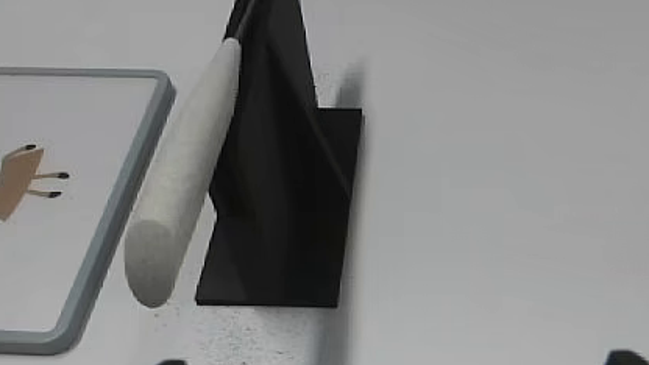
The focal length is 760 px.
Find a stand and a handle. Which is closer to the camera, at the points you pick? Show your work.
Stand: pixel (280, 178), depth ≈ 39.6 cm
Handle: pixel (186, 172), depth ≈ 27.6 cm
Depths: 27.6 < 39.6
Closer: handle
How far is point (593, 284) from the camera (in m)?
0.413
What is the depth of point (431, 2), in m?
0.570
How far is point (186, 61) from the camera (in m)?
0.541
